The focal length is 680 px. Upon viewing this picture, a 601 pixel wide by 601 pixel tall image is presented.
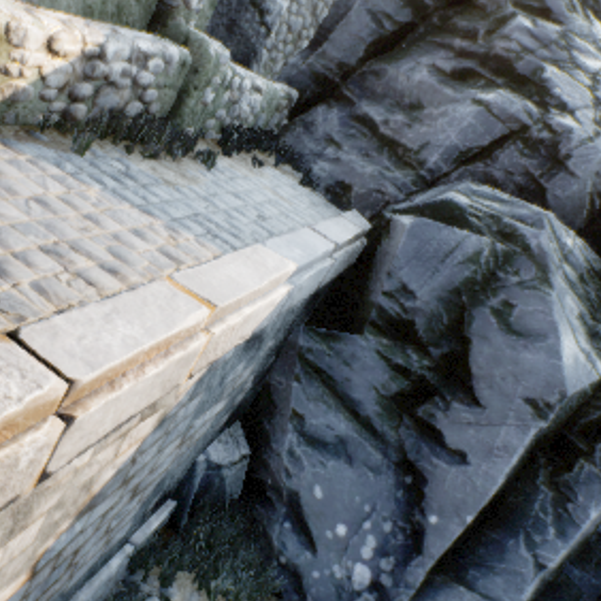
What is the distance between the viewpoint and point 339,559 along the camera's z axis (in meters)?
7.41

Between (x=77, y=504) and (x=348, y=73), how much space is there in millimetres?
9062

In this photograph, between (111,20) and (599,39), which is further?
(599,39)

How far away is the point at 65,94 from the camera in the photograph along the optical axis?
18.7 feet

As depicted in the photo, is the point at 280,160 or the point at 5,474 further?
the point at 280,160

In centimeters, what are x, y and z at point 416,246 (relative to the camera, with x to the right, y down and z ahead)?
(122, -61, 765)

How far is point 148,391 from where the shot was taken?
346 centimetres

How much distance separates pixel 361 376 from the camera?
770 centimetres

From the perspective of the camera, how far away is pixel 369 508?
7.52 m

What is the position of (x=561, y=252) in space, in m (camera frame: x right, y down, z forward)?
(2.84, -0.55, 8.01)

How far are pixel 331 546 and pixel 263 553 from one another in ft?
2.61

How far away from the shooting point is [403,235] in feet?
25.0

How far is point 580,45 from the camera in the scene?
966 cm

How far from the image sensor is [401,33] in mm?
11021

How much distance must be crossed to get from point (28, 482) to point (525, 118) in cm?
770

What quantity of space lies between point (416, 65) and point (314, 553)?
6949 millimetres

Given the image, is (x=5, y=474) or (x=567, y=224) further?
(x=567, y=224)

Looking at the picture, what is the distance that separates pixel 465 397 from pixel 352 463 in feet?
4.62

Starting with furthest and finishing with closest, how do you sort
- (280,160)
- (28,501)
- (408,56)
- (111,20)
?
(408,56) > (280,160) > (111,20) > (28,501)

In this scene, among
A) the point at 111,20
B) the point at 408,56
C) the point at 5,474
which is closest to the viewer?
the point at 5,474

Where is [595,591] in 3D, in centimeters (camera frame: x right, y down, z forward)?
(303, 304, 772)

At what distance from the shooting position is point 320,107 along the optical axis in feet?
36.6

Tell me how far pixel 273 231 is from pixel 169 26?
2741 mm
